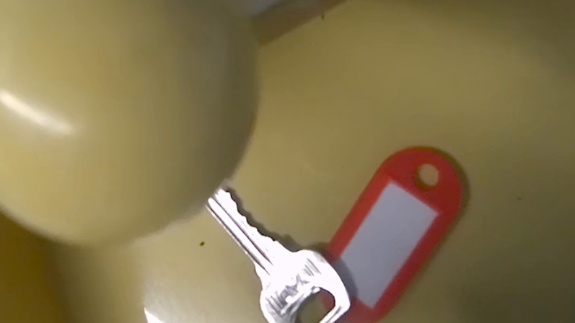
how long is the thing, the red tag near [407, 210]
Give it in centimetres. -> 4.1 cm end to end.
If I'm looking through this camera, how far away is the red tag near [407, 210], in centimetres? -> About 13.0 cm.
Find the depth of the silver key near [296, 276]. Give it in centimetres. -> Around 13.9 cm.
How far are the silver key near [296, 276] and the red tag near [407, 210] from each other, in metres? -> The distance is about 0.035 m.
